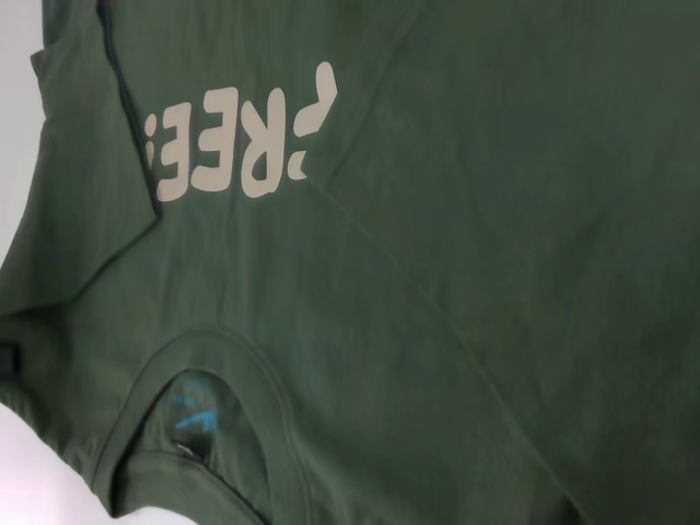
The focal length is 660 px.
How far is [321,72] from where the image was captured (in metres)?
0.29

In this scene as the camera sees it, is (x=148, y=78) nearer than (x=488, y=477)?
No

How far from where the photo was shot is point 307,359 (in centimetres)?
27.7

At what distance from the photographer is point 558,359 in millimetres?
199

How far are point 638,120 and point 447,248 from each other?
2.90 inches

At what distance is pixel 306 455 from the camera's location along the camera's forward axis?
0.27m

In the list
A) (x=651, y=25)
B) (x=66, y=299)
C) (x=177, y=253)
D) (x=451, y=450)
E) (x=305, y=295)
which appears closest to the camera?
(x=651, y=25)

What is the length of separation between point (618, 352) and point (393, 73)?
0.447ft

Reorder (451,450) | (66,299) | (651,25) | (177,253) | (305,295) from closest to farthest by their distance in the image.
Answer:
(651,25) < (451,450) < (305,295) < (177,253) < (66,299)

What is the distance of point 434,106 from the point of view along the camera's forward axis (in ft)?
0.80

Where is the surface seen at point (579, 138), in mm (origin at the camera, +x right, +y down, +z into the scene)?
(67, -38, 199)

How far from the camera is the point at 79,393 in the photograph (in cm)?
42.0

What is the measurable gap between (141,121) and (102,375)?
15.5cm

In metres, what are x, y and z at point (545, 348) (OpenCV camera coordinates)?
(0.057, 0.025, 0.202)

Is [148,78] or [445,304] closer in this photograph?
[445,304]

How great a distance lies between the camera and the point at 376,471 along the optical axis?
0.24 metres

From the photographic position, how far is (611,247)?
0.19m

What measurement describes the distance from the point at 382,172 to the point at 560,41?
8.1 centimetres

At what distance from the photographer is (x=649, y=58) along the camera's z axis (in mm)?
186

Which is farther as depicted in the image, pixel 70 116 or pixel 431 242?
pixel 70 116

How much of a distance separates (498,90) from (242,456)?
19.2 centimetres

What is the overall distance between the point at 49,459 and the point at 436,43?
38.6 cm

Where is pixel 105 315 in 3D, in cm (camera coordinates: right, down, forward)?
(-15.4, 3.1, 40.9)
